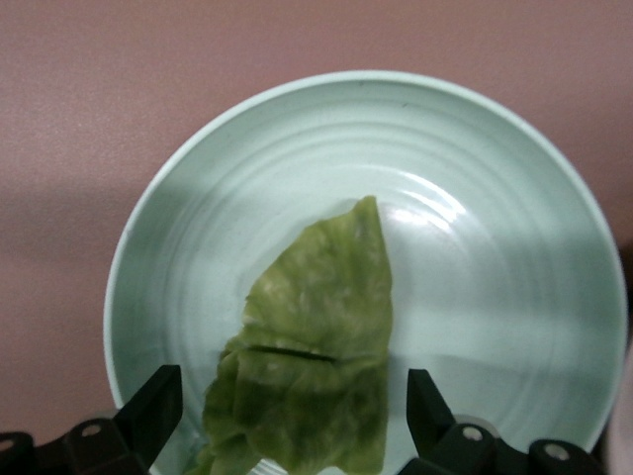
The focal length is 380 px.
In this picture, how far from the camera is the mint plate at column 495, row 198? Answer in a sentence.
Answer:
The camera is 15.3 cm from the mint plate at column 495, row 198.
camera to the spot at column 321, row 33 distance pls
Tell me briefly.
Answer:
Somewhere near 15.8 cm.
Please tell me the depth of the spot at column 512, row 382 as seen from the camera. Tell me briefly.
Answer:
Around 16.6 cm.
